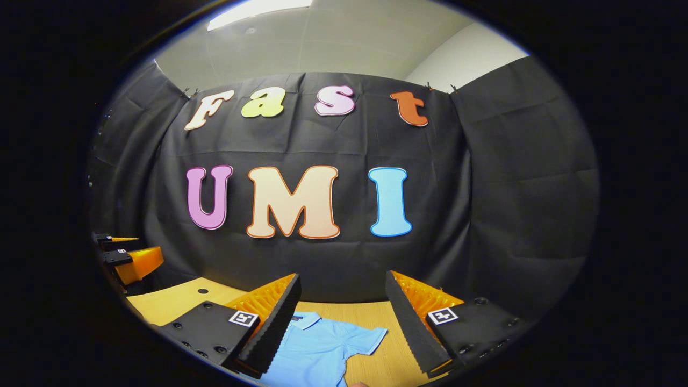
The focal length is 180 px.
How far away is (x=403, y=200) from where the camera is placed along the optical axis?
26.56 inches

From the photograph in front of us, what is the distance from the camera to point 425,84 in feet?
4.19

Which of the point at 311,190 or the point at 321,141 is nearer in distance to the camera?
the point at 311,190

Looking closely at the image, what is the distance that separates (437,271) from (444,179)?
499mm

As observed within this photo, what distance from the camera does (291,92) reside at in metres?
0.74

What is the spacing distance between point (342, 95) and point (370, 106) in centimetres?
17.3

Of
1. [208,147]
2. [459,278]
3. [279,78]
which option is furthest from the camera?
[279,78]

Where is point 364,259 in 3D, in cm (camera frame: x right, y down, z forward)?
(7.7, 26.6, 60.7)

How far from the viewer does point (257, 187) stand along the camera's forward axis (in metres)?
0.60

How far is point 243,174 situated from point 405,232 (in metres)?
0.70

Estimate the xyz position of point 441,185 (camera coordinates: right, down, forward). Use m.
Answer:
(0.456, -0.064, 0.712)

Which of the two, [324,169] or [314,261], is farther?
[324,169]

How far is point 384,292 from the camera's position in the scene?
1.981 ft

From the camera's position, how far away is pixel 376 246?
615mm

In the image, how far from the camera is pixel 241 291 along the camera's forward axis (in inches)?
22.18

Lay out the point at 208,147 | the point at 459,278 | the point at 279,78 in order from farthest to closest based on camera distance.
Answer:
the point at 279,78 > the point at 459,278 > the point at 208,147

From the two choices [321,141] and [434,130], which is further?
[434,130]

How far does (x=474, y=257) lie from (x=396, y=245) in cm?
46.6

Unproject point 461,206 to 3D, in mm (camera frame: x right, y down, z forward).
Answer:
(581, 50, 708)

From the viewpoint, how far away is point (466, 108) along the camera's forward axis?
825 millimetres

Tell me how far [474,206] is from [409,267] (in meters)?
0.50

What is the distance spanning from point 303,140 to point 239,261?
0.65m

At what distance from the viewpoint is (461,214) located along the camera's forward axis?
69.9cm
